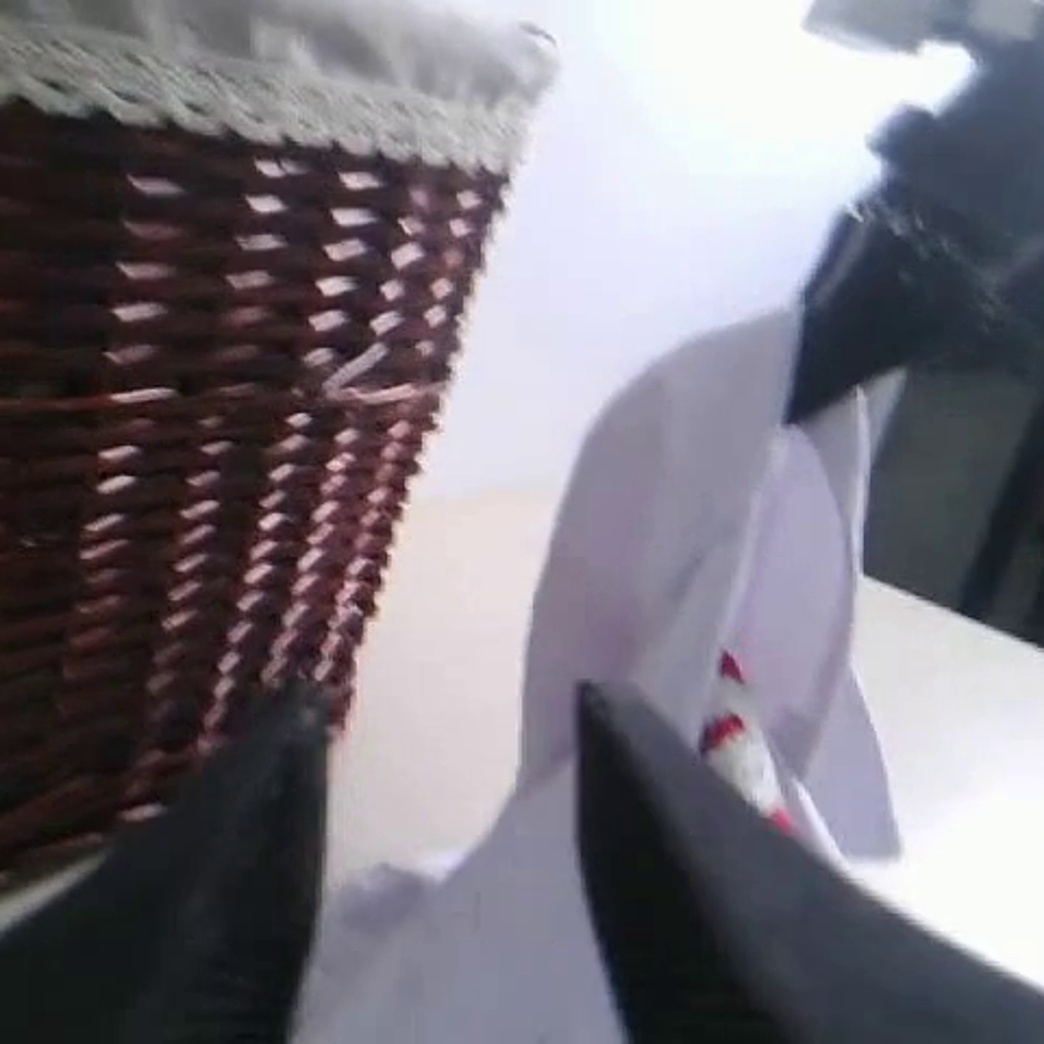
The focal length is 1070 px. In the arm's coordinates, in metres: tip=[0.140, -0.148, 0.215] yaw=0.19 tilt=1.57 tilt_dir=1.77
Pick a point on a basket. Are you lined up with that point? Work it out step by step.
Basket: pixel (101, 379)
Going straight down, the gripper lands: below the image
Gap right in the image ≈ -0.109 m
Gap up in the image ≈ 0.247 m
Image right, in the arm's axes = (cos(yaw), sin(yaw)) = (cos(0.19), sin(0.19)) = (0.982, 0.189)
Image up, in the arm's axes = (-sin(yaw), cos(yaw)) = (-0.189, 0.982)
Move = gap right · image right + gap up · image up = -0.109 · (0.982, 0.189) + 0.247 · (-0.189, 0.982) = (-0.154, 0.222) m
New position = tip + move = (0.140, -0.148) + (-0.154, 0.222) = (-0.014, 0.074) m
Length of the move = √((-0.154)² + 0.222²) = 0.270 m
Lined up (within 0.02 m)? 0.270 ≥ 0.02, so no
